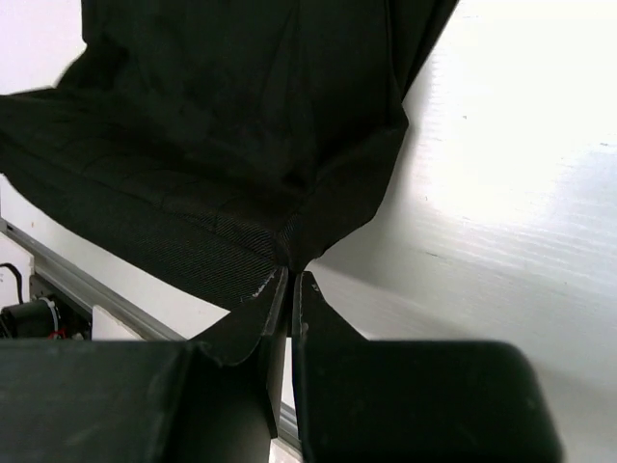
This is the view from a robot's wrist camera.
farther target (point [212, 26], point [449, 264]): Point [212, 26].
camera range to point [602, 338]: 18.2 cm.
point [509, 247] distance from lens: 20.1 cm.
